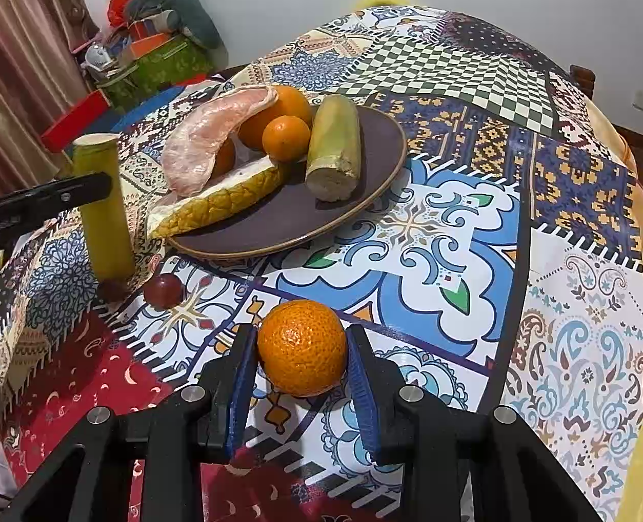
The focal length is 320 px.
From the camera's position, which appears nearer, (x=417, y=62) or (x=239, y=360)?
(x=239, y=360)

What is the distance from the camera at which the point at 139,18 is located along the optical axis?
43.67 inches

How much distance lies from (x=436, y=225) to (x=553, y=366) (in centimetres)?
10.1

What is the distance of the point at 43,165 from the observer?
3.975 feet

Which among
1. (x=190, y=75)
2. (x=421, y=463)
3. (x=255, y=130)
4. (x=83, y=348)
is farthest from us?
(x=190, y=75)

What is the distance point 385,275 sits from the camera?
0.515 feet

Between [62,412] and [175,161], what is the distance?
0.185 metres

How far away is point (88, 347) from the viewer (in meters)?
0.166

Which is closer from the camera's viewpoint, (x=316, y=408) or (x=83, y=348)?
(x=316, y=408)

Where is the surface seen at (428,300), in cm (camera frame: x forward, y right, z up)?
(14.3, 5.1, -1.9)

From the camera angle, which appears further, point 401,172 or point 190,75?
point 190,75

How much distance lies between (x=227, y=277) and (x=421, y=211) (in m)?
0.122

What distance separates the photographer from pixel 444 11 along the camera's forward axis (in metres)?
0.425

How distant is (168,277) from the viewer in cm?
18.0

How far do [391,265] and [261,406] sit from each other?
93mm

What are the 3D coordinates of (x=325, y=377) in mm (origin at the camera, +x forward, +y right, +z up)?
(103, 2, -40)

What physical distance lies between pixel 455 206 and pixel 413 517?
16.9cm

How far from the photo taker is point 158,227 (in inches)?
7.73

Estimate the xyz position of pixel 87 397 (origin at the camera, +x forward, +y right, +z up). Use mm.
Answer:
(138, -137, -83)

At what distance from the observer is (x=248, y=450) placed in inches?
4.52

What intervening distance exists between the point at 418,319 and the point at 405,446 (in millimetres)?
80

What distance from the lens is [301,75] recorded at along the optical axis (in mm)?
396

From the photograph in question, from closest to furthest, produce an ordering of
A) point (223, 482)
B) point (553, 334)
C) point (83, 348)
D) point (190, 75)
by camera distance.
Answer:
point (223, 482), point (553, 334), point (83, 348), point (190, 75)
